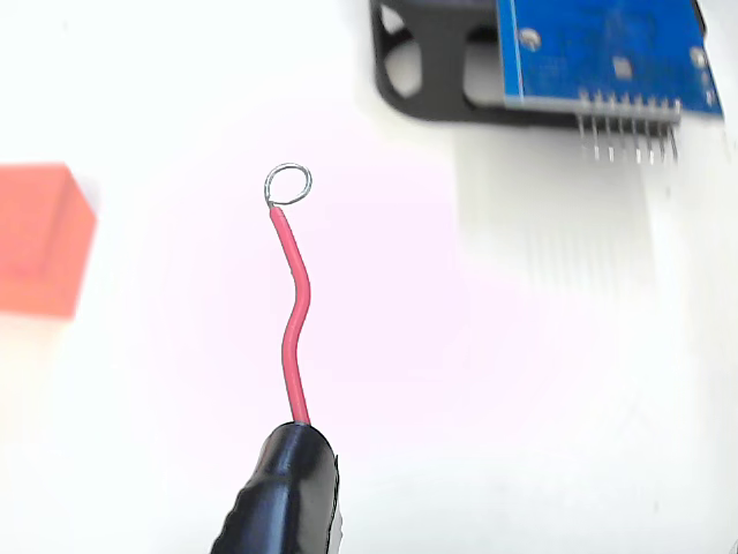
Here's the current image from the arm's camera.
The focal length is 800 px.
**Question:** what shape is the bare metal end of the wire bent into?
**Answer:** a round loop

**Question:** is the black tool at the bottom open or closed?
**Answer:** closed, around the wire

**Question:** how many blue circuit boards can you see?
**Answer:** just one

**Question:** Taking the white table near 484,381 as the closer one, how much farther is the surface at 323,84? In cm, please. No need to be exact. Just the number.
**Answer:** 7

